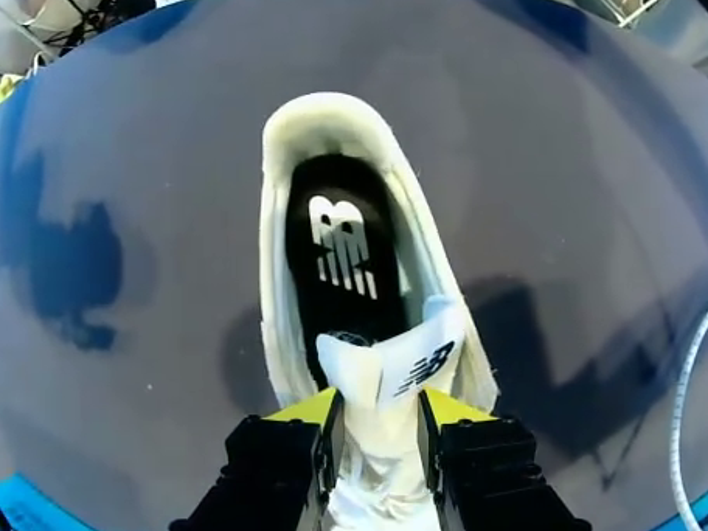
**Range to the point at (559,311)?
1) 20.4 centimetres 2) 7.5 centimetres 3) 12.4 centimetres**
1

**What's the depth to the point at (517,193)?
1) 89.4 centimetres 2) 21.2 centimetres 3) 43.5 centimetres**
2

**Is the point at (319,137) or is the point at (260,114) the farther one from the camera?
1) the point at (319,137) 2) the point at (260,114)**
2

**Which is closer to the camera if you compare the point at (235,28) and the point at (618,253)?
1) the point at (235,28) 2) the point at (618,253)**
2

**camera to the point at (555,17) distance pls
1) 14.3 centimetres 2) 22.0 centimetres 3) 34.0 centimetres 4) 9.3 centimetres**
2

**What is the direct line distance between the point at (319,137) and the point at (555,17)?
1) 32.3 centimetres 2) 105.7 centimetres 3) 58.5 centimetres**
1

